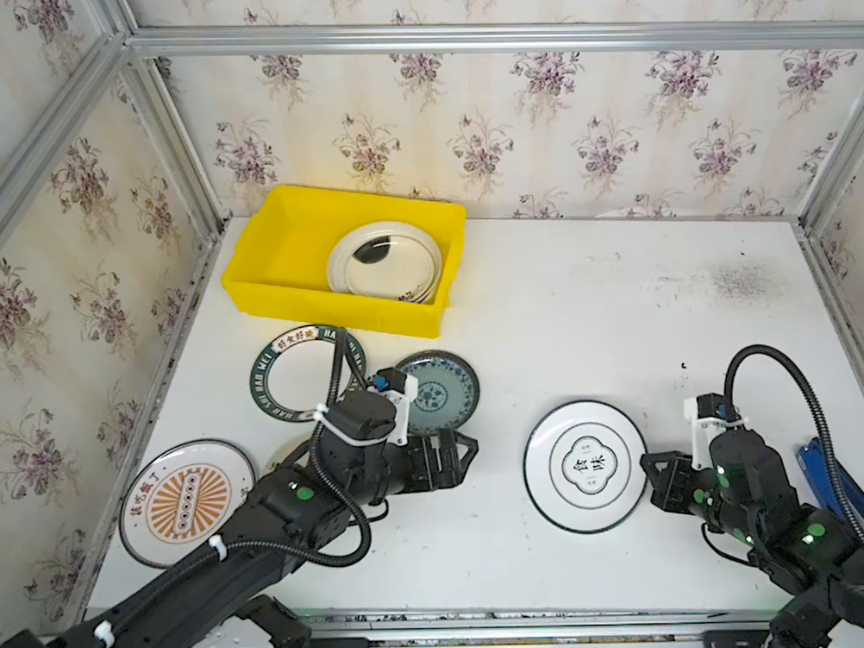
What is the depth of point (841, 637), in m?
0.64
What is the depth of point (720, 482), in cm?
66.2
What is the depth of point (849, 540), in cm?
59.8
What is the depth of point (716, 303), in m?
1.12
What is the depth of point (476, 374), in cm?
99.7
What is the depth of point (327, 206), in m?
1.18
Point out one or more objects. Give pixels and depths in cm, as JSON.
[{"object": "yellow plastic bin", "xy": [365, 261], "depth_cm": 110.9}]
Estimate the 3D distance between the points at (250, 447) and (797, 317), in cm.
92.3
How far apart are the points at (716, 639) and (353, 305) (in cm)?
71.0
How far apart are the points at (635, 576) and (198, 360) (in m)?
0.75
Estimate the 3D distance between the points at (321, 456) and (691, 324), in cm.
70.9
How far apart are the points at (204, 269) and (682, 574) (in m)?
0.98
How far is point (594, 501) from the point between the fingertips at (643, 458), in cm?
8.9
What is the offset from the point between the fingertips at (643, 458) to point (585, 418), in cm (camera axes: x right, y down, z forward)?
-6.8, -4.0, 6.5
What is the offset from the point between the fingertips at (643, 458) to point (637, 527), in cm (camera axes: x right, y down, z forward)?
-0.3, 10.1, 2.1
